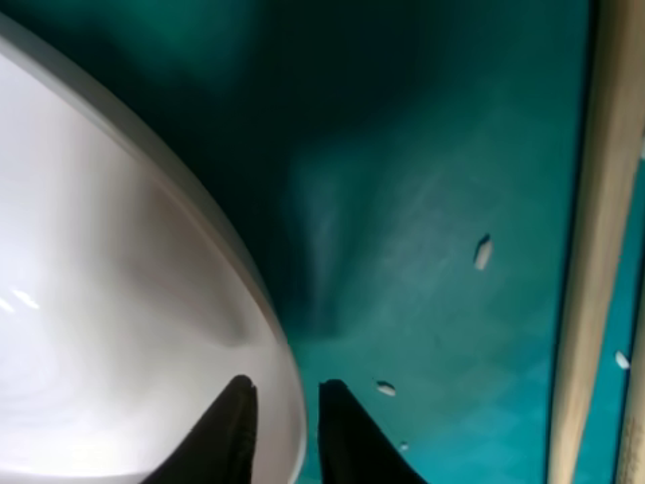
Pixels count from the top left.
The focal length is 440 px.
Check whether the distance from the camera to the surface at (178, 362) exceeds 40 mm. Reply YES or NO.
YES
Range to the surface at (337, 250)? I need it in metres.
around 0.089 m
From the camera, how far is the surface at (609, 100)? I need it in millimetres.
around 67 mm
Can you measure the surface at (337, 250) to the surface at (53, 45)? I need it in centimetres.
around 6.1 cm
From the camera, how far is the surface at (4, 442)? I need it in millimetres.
around 132 mm
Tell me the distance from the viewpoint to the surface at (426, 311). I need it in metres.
around 0.097 m
